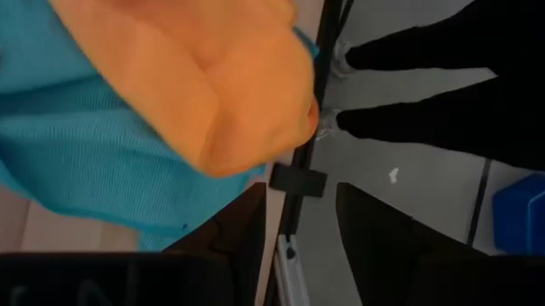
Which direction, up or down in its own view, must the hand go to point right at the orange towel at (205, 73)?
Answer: up
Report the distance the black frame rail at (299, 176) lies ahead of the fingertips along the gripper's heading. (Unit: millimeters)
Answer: ~157 mm
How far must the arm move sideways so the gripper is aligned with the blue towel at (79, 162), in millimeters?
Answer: 146 mm to the left
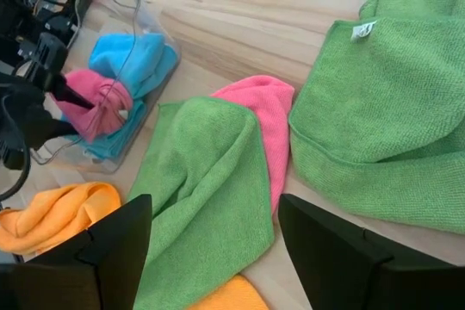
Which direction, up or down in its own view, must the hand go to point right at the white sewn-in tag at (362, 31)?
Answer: up
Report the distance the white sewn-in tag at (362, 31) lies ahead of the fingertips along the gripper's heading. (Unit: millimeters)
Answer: ~202 mm
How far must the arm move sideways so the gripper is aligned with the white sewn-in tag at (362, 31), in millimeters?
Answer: 155 mm to the right
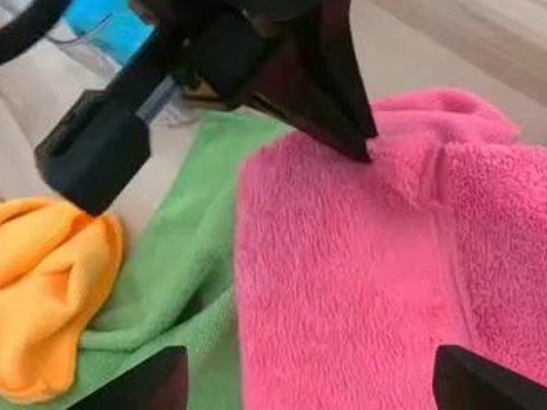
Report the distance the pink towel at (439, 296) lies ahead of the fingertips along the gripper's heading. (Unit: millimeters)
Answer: ~134 mm
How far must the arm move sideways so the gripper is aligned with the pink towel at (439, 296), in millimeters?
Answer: 69 mm to the right
